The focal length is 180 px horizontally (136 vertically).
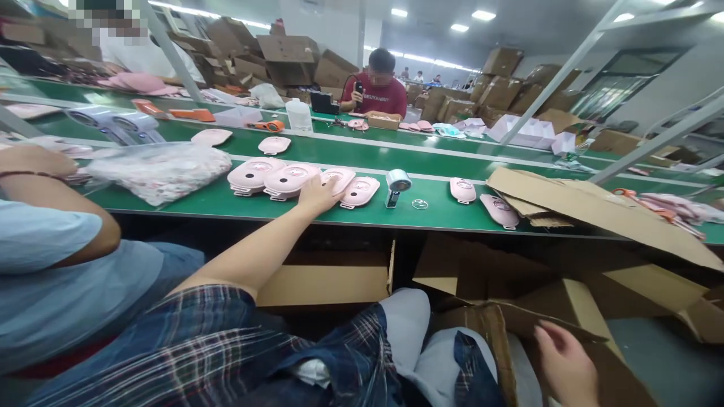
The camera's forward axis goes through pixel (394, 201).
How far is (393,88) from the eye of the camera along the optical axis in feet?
4.539

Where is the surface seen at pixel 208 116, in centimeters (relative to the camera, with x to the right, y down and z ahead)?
(-82.0, -49.9, 77.8)

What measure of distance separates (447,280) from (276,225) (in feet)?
2.344

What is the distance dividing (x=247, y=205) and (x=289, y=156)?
1.316 ft

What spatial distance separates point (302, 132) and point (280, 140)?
5.91 inches

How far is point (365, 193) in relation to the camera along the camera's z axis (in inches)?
20.46

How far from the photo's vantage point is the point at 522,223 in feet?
1.834

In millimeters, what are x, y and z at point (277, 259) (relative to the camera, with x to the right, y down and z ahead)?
(-202, 133, 306)

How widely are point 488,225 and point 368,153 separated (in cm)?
127.2

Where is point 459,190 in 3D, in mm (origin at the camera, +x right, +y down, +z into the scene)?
(234, -52, 622)

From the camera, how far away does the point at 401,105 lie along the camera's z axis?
1493 mm

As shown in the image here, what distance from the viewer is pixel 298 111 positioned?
2.472 feet

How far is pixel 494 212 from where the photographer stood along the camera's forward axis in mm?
569

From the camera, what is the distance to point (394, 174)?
1.474 feet

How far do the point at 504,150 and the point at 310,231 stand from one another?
160.3 centimetres

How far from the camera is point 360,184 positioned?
1.783 feet

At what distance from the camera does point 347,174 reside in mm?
542
